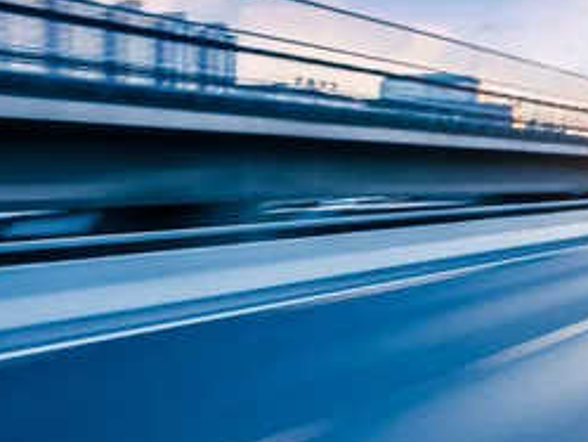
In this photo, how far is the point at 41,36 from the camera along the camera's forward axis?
12.2 metres

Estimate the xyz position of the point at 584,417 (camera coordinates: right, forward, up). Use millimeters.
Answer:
(1749, 4451, -1184)

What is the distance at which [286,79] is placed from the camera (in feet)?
50.7

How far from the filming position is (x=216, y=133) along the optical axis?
13731 mm

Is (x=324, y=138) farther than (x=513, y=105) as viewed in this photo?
No

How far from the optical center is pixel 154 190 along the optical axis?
518 inches

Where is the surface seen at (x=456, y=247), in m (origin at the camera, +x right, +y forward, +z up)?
(2.67, 12.53, -0.42)

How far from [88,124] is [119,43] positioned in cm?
175

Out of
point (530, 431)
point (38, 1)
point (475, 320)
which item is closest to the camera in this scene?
point (530, 431)

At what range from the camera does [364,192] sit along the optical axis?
17.0 m

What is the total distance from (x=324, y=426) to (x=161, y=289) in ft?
13.4

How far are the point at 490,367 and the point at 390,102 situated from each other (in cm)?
1272

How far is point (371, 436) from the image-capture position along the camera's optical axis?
4270 mm

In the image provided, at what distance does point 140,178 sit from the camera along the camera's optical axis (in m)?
13.0

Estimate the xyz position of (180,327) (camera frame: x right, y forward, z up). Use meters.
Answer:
(-0.92, 6.80, -0.90)

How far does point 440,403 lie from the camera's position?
4.78m

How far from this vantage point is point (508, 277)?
31.8 feet

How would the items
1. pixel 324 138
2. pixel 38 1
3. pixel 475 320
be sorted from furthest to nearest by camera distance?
1. pixel 324 138
2. pixel 38 1
3. pixel 475 320

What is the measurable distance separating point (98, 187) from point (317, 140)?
4.88 meters

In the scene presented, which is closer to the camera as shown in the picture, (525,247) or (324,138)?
(525,247)

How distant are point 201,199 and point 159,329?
23.7 feet

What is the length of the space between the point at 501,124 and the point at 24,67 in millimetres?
13123
